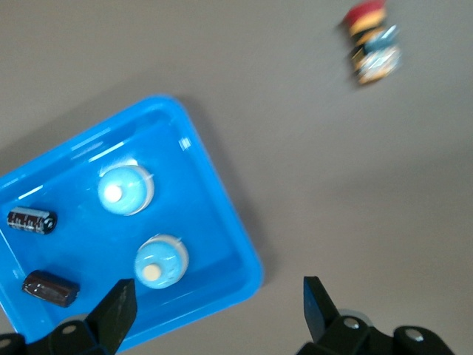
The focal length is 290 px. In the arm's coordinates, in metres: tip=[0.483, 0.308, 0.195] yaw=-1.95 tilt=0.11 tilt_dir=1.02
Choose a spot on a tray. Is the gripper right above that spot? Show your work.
Tray: pixel (237, 222)
Going straight down, the gripper lands at: (245, 210)
Offset right in the picture ≈ -0.007 m
Offset up in the picture ≈ -0.008 m
Picture right, in the arm's axes = (cos(yaw), sin(yaw)) = (cos(-1.95), sin(-1.95)) = (-0.370, -0.929)
Picture up, in the arm's axes = (-sin(yaw), cos(yaw)) = (0.929, -0.370)
Move = offset right * picture right + offset up * picture up = -0.007 * (-0.370, -0.929) + (-0.008) * (0.929, -0.370) = (-0.005, 0.009) m
Target = tip + move = (0.483, 0.308) + (-0.005, 0.009) = (0.478, 0.317) m
Length of the move = sqrt((-0.005)^2 + 0.009^2) = 0.010 m
Lined up (within 0.02 m)? 0.010 < 0.02, so yes
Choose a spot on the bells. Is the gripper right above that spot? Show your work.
Bells: pixel (126, 190)
Going straight down, the gripper lands at: (245, 210)
Offset right in the picture ≈ -0.133 m
Offset up in the picture ≈ 0.032 m
Picture right, in the arm's axes = (cos(yaw), sin(yaw)) = (cos(-1.95), sin(-1.95)) = (-0.370, -0.929)
Picture up, in the arm's axes = (-sin(yaw), cos(yaw)) = (0.929, -0.370)
Move = offset right * picture right + offset up * picture up = -0.133 * (-0.370, -0.929) + 0.032 * (0.929, -0.370) = (0.079, 0.112) m
Target = tip + move = (0.483, 0.308) + (0.079, 0.112) = (0.562, 0.420) m
Length of the move = sqrt(0.079^2 + 0.112^2) = 0.137 m
Lined up (within 0.02 m)? 0.137 >= 0.02, so no
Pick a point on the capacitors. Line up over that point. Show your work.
Capacitors: pixel (32, 220)
Going straight down, the gripper lands at: (245, 210)
Offset right in the picture ≈ -0.263 m
Offset up in the picture ≈ -0.007 m
Picture right, in the arm's axes = (cos(yaw), sin(yaw)) = (cos(-1.95), sin(-1.95)) = (-0.370, -0.929)
Picture up, in the arm's axes = (-sin(yaw), cos(yaw)) = (0.929, -0.370)
Move = offset right * picture right + offset up * picture up = -0.263 * (-0.370, -0.929) + (-0.007) * (0.929, -0.370) = (0.091, 0.247) m
Target = tip + move = (0.483, 0.308) + (0.091, 0.247) = (0.574, 0.555) m
Length of the move = sqrt(0.091^2 + 0.247^2) = 0.263 m
Lined up before moving (within 0.02 m)? 0.263 >= 0.02, so no
